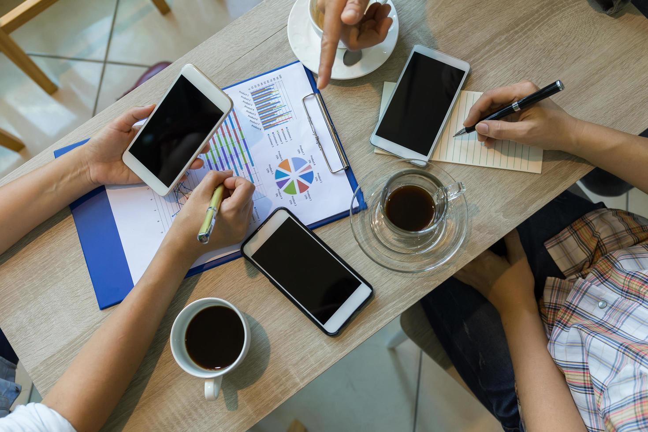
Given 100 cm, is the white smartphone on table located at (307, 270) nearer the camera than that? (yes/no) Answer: Yes
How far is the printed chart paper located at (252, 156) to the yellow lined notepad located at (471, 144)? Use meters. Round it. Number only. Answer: 0.27
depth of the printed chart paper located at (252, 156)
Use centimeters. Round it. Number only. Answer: 64
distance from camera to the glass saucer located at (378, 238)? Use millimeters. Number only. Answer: 608
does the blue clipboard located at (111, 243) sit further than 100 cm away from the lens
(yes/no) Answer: No
